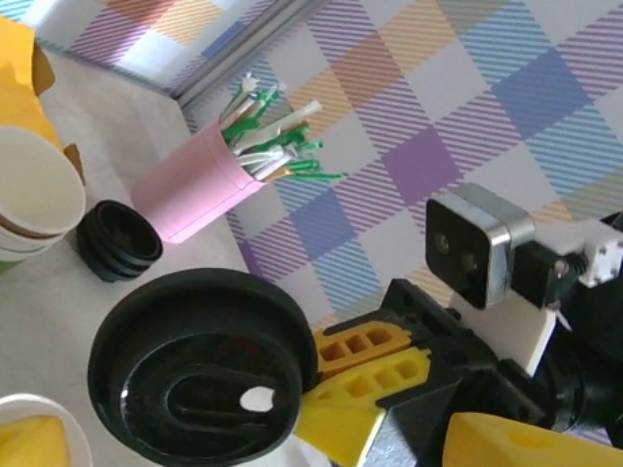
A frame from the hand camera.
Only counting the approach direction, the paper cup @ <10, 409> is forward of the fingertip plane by 18cm.
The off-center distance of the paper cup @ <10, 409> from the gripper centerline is 15cm left.
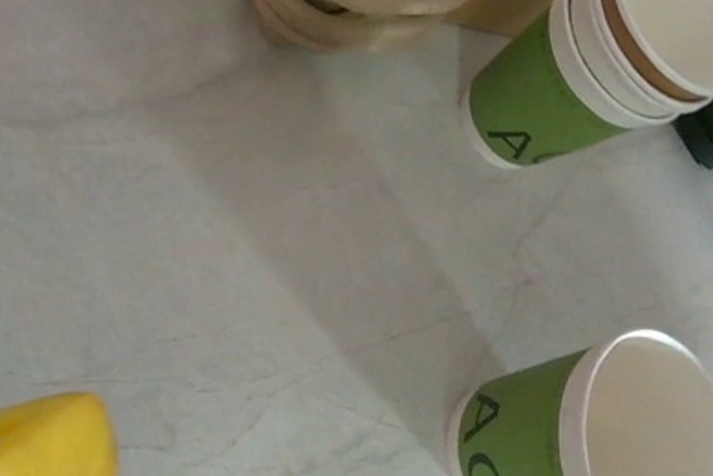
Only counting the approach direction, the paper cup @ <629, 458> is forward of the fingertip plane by 16cm.
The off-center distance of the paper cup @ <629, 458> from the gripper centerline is 8cm right.
